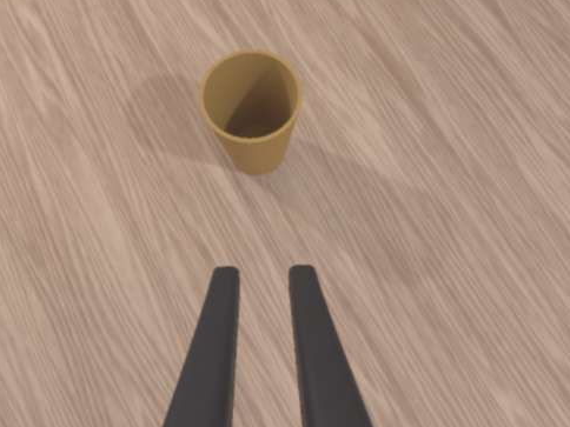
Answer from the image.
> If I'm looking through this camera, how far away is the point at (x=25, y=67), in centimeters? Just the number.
42.3
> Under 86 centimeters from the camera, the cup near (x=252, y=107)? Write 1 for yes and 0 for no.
1
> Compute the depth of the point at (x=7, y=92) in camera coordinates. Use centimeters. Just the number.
41.6
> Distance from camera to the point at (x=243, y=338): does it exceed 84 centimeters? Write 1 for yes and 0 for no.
0
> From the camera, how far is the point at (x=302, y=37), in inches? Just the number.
17.1
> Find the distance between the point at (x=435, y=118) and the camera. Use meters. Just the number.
0.413
